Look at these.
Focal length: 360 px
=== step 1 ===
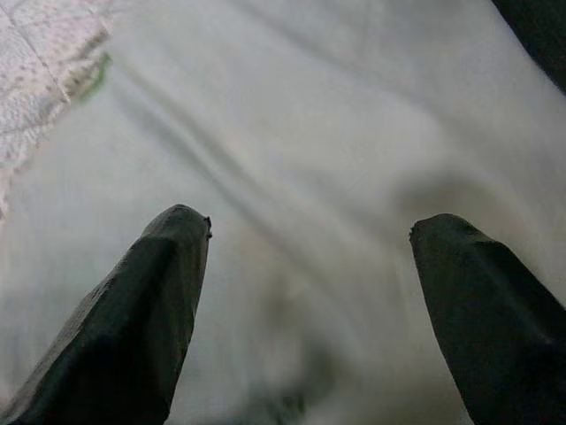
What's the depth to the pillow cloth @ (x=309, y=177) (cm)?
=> around 13.1cm
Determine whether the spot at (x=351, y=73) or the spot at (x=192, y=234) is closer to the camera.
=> the spot at (x=192, y=234)
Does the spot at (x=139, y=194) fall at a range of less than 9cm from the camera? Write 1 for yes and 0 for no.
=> 0
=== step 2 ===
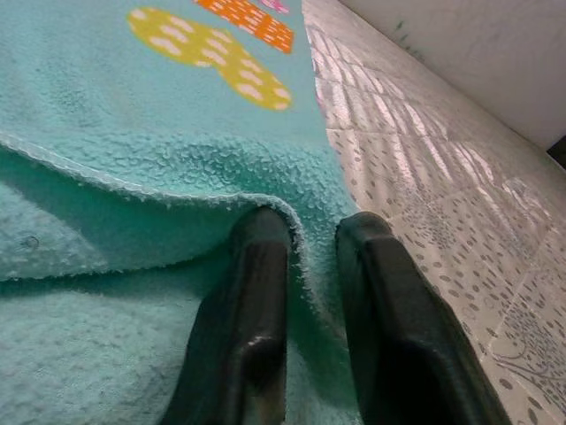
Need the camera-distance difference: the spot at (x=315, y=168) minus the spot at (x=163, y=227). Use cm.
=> around 2.4cm
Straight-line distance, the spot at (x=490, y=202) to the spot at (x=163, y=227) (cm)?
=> around 43.4cm
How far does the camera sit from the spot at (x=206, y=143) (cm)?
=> around 11.0cm
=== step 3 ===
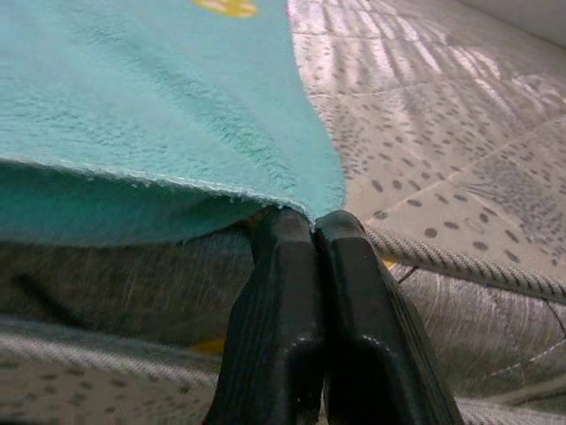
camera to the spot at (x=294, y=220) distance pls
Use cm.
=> around 8.9cm
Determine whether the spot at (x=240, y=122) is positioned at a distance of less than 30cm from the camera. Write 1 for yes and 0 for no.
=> 1
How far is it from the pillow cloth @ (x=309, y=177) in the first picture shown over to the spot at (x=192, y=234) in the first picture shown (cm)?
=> around 5.8cm
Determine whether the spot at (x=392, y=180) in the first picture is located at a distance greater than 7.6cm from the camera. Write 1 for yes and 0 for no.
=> 1
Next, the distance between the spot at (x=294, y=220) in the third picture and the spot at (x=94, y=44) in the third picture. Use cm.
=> around 12.5cm
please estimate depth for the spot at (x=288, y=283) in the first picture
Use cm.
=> around 13.0cm
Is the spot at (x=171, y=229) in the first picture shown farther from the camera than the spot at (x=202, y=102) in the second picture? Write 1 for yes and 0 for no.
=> 0
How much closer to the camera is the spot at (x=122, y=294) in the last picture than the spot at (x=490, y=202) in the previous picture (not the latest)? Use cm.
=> 30.4cm
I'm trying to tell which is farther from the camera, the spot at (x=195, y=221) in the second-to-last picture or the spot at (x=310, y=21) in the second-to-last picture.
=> the spot at (x=310, y=21) in the second-to-last picture
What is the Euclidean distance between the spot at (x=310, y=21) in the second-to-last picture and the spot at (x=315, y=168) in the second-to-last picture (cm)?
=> around 59.7cm
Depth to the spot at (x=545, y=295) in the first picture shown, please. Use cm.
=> around 6.4cm
